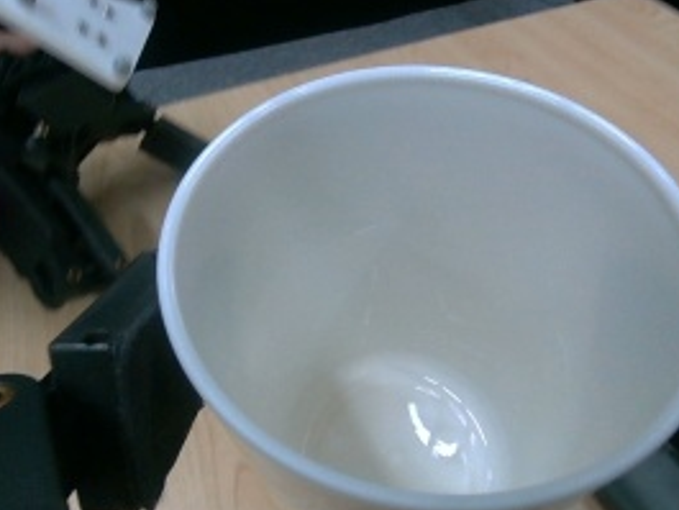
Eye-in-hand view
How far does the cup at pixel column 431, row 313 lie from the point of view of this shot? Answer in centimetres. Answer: The cup at pixel column 431, row 313 is at a depth of 13 centimetres.
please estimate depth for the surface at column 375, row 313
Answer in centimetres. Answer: The surface at column 375, row 313 sits 13 centimetres from the camera.
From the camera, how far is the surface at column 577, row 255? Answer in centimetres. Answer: The distance from the camera to the surface at column 577, row 255 is 9 centimetres.
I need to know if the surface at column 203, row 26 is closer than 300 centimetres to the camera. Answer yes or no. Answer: Yes
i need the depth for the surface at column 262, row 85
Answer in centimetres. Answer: The camera is separated from the surface at column 262, row 85 by 39 centimetres.
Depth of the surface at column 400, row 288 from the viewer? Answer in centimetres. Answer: Seen from the camera, the surface at column 400, row 288 lies at a depth of 12 centimetres.
